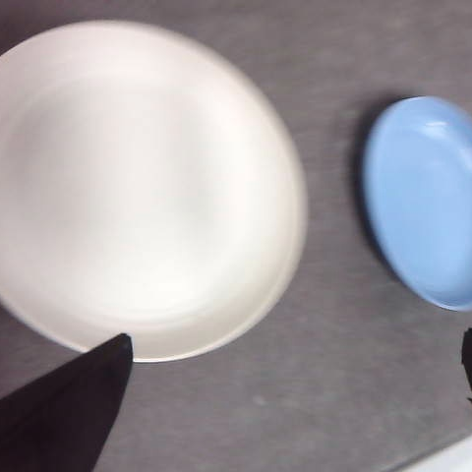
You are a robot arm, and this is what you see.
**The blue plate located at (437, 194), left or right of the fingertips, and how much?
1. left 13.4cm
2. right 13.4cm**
2

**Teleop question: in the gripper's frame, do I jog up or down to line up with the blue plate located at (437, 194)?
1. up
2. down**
2

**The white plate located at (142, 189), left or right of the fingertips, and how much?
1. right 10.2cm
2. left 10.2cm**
2

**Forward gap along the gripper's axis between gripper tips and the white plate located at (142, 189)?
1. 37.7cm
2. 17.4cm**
2

